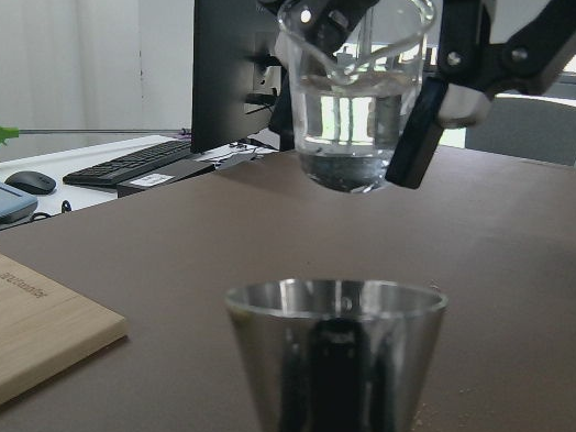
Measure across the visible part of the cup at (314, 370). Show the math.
Physical size ≈ 5.0 cm
Edges: (244, 370), (428, 370)
Apparent size = 428 − 244 = 184 px
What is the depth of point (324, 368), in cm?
12.5
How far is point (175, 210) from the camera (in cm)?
74.2
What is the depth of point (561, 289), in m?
0.557
